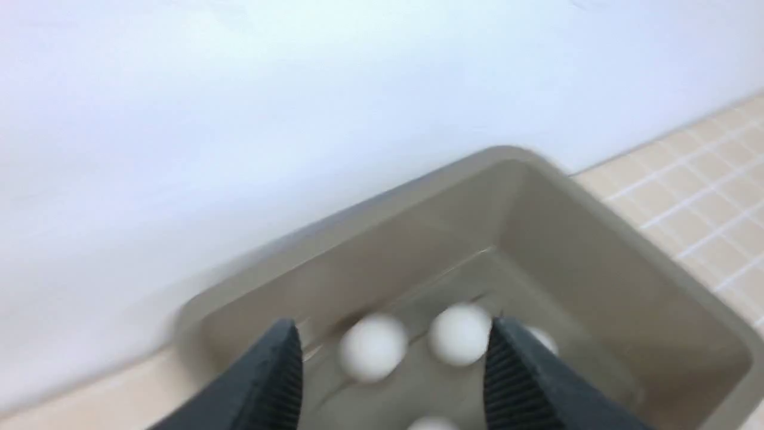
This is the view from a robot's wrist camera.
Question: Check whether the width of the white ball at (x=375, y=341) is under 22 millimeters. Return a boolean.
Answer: False

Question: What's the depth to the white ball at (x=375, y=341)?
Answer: Approx. 0.349 meters.

